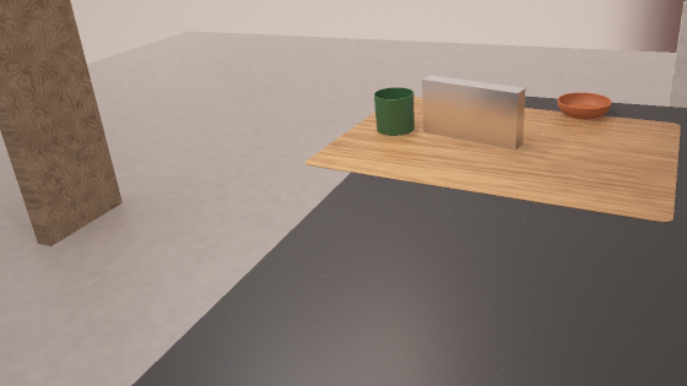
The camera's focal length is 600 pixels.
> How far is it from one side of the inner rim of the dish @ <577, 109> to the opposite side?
~10.1 centimeters
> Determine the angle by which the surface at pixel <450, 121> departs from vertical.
~0 degrees
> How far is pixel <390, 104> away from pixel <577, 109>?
~37.2 centimeters
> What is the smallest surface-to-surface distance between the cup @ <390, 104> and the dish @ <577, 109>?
~29.9 centimeters
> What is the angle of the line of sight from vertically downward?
~63 degrees
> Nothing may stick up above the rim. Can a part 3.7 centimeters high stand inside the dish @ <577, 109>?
no
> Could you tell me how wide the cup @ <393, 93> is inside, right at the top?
~7.5 centimeters
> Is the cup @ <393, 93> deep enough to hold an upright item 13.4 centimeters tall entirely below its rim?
no
